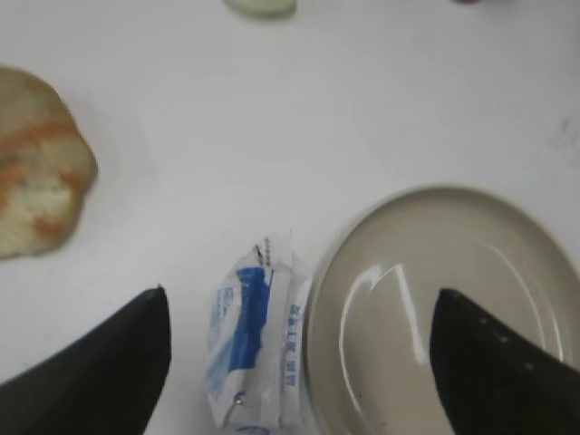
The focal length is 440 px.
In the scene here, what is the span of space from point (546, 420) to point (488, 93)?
32.0 centimetres

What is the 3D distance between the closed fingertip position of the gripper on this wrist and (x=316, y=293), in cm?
13.7

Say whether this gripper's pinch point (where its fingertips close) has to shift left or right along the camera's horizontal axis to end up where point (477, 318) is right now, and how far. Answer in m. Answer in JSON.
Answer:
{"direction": "right", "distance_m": 0.039}

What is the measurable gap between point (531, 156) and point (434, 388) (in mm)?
188

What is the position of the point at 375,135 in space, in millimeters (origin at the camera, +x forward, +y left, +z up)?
(312, -60, 47)

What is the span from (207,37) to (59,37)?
89mm

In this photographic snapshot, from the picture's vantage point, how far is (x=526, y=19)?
0.370 m

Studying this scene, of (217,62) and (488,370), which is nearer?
(488,370)

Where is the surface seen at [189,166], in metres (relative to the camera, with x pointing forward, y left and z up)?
(0.275, 0.062, 0.022)

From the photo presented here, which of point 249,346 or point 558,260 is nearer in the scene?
point 249,346

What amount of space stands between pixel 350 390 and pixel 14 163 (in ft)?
0.718

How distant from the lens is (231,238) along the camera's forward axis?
0.272 meters

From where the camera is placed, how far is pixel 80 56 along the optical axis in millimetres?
273

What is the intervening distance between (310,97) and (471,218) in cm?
13.9

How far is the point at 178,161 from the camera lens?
10.79 inches

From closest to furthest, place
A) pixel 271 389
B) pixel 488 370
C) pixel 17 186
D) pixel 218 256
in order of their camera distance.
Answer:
pixel 488 370, pixel 271 389, pixel 17 186, pixel 218 256

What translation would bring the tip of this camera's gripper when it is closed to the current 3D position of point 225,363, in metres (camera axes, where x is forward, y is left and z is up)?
(0.053, 0.027, -0.031)

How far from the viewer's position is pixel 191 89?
0.286 meters

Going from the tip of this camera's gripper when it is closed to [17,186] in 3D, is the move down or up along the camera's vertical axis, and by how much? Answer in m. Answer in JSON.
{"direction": "up", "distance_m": 0.040}

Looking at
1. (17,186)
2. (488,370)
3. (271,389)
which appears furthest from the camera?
(17,186)

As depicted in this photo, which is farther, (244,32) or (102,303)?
(244,32)

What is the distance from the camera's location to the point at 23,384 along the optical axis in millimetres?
75

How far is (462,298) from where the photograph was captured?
0.363ft

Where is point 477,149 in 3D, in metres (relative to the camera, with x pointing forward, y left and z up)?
(0.331, -0.138, 0.039)

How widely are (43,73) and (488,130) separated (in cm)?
30.4

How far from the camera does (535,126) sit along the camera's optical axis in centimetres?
34.8

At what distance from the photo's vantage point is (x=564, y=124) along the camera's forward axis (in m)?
0.356
